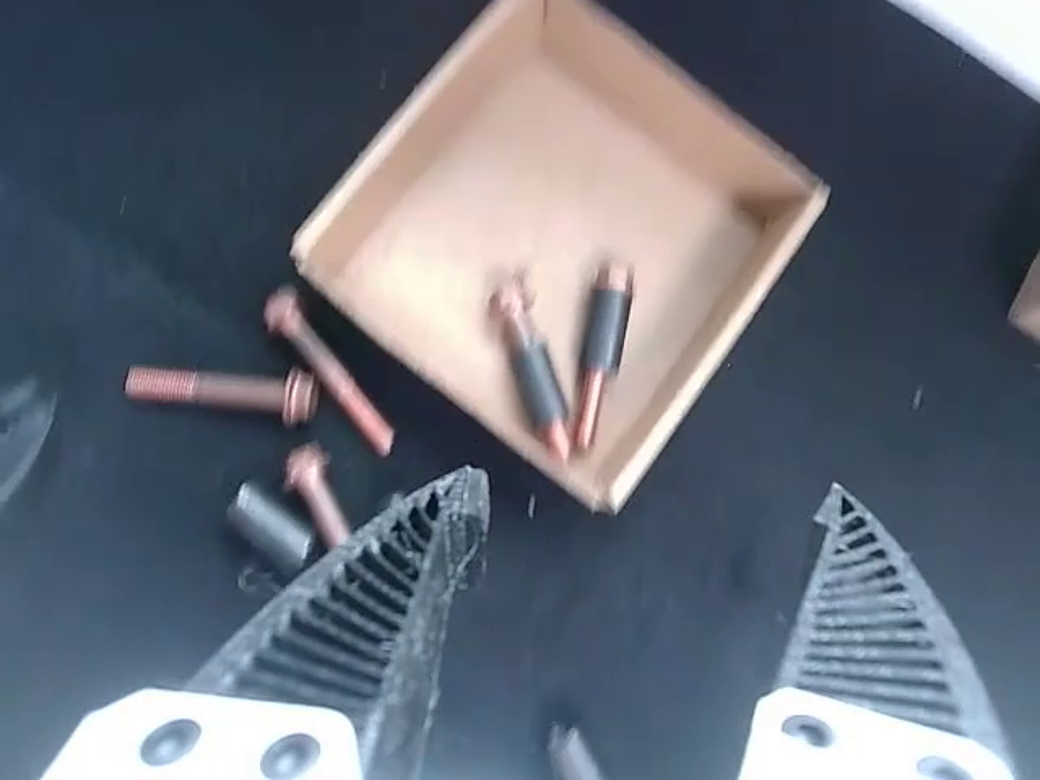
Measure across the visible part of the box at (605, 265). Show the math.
Real span: about 15.7 cm
Edges: (403, 105), (722, 358)
Span in the image = sqrt((722 - 403)^2 + (358 - 105)^2) = 407 px
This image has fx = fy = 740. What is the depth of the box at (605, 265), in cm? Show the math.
Depth = focal length * real span / span in the image = 740 * 15.7 / 407 = 28.5 cm
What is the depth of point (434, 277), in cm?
31.7
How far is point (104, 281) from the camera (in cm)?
32.2
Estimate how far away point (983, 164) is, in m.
0.35
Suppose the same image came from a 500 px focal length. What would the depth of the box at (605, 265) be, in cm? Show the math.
Depth = focal length * real span / span in the image = 500 * 15.7 / 407 = 19.3 cm
